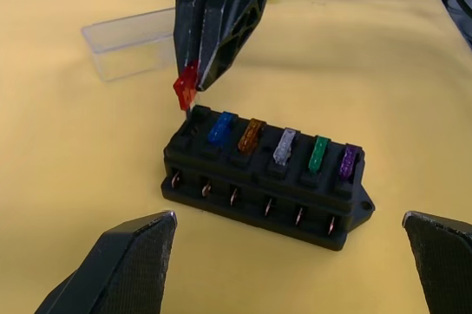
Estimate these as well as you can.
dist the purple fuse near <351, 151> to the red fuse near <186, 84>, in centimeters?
around 7.9 centimeters
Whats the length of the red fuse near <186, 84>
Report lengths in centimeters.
around 1.7 centimeters
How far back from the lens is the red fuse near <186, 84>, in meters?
around 0.135 meters
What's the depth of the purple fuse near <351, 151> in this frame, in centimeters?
around 15.8 centimeters
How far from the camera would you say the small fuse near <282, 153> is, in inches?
around 6.1 inches
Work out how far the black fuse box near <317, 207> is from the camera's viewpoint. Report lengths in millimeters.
around 153 millimeters
